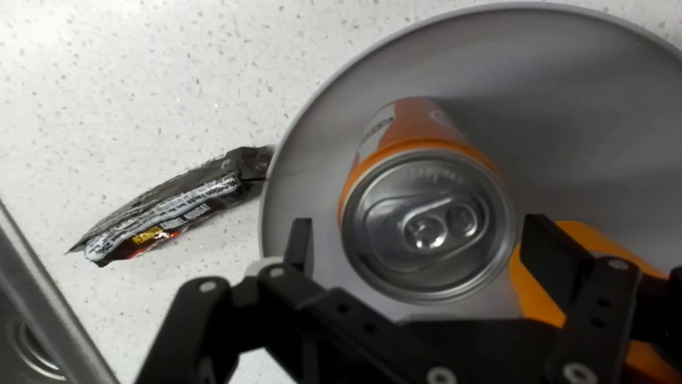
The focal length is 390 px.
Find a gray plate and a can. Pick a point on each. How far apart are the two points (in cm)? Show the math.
Gray plate: at (552, 79), depth ≈ 19.6 cm
Can: at (427, 223), depth ≈ 12.1 cm
Gap in the image plane ≈ 10.3 cm
Depth gap = 19.6 − 12.1 = 7.5 cm
Distance = √(gap in the image plane² + depth gap²) = √(10.3² + 7.5²) = 12.7 cm
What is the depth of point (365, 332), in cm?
8.2
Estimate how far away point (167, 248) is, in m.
0.263
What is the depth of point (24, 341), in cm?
51.0
